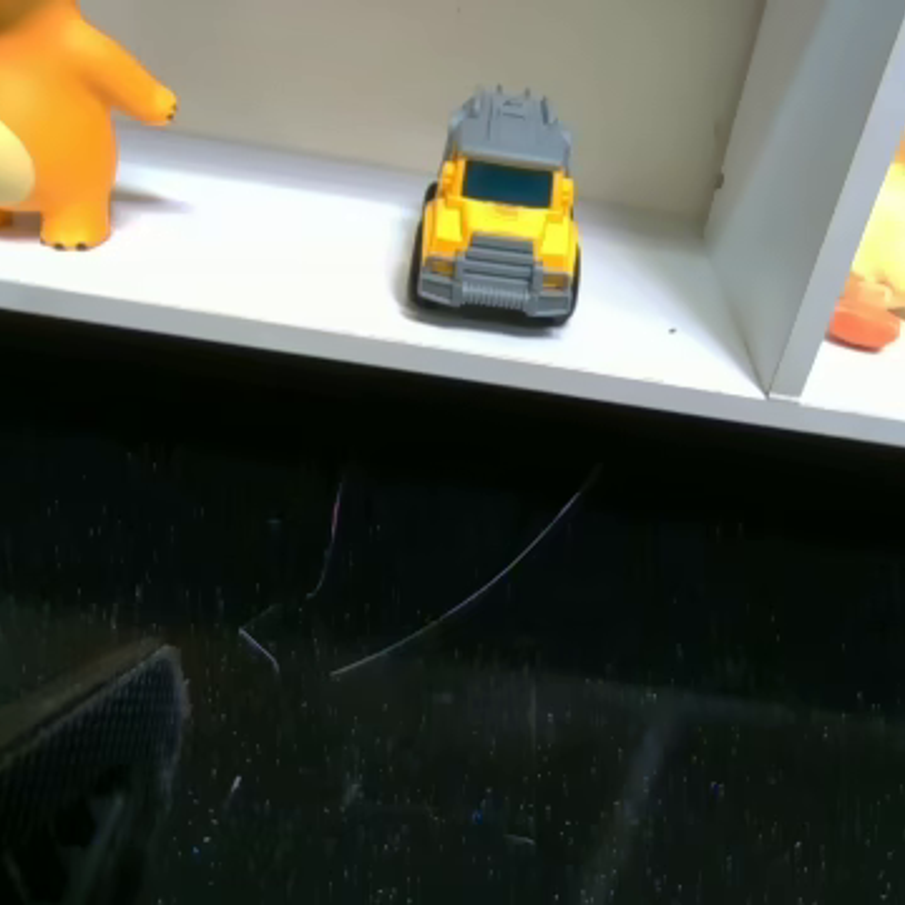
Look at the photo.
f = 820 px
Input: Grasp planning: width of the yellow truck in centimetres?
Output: I'd estimate 5.7 centimeters.
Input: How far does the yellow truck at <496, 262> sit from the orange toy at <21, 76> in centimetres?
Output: I'd say 17.5 centimeters.
